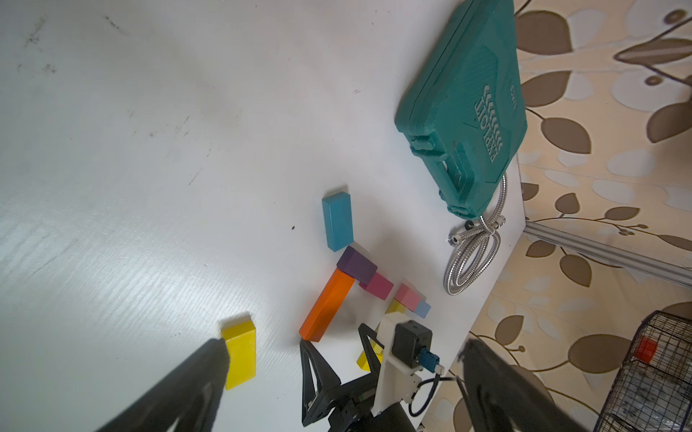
Projected onto the approach axis, the distance from the fingertips to the long orange block at x=332, y=296 comes to 16.4cm.
From the end effector fingertips to the pink block at x=380, y=285 it is 26.7cm.
Aligning the TCP with the long orange block at x=332, y=296 requires a shift to the left.
Along the gripper's pointing direction, the teal block at x=337, y=203 lies ahead of the fingertips by 17.6cm.
Counting only the direction the gripper points, the yellow block at x=239, y=336 is ahead of the jaw tips by 9.9cm.
